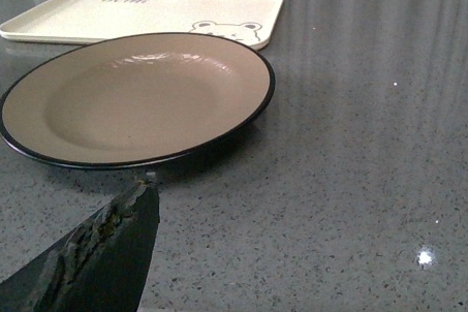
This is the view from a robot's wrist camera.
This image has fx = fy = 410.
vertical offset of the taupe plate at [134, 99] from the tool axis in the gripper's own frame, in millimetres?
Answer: down: 125 millimetres
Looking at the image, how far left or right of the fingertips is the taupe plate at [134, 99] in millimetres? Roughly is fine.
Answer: left: 149 millimetres
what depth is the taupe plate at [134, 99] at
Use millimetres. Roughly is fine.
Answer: 388 millimetres
